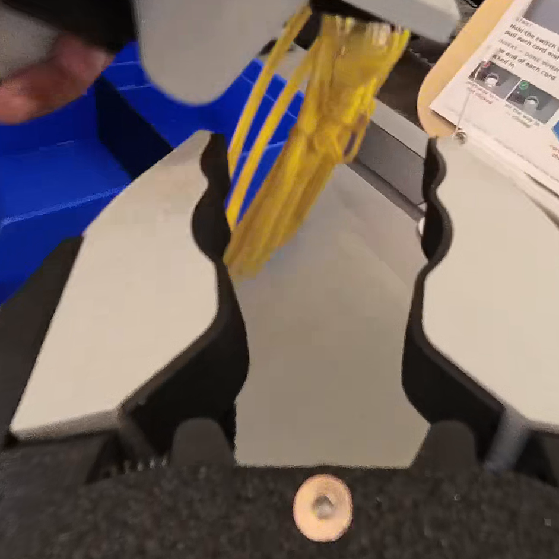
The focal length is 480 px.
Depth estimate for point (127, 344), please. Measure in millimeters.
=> about 76 mm
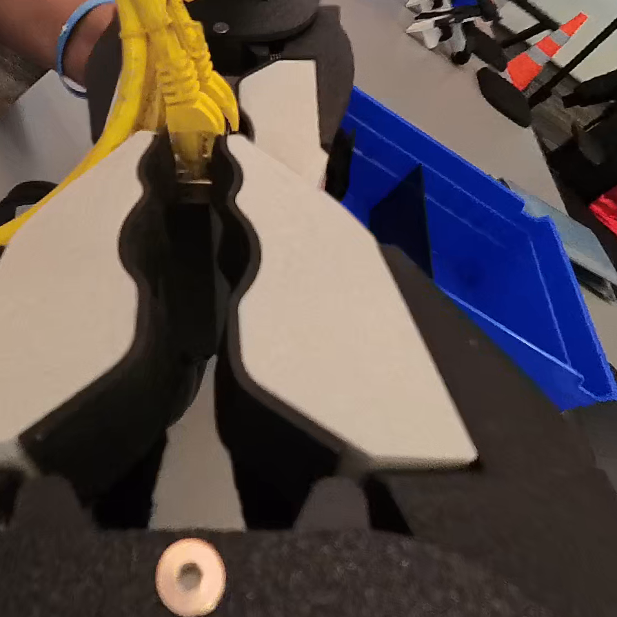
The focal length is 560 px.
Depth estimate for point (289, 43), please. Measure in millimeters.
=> about 190 mm
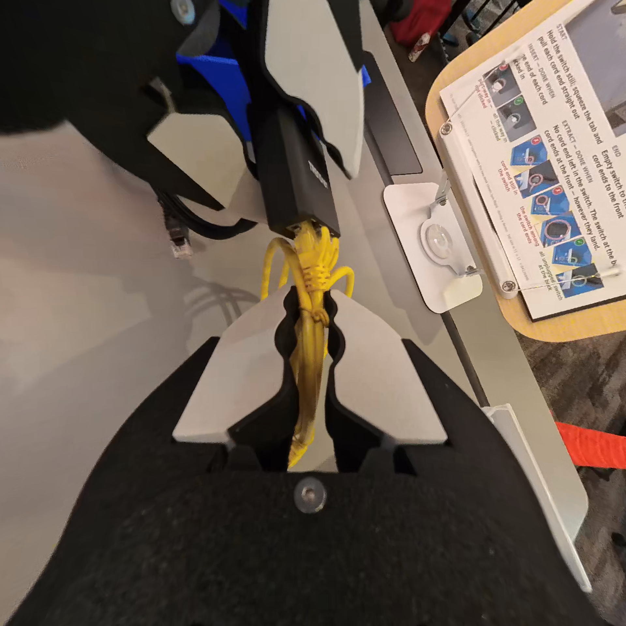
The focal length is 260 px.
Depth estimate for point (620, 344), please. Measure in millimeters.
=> about 2429 mm
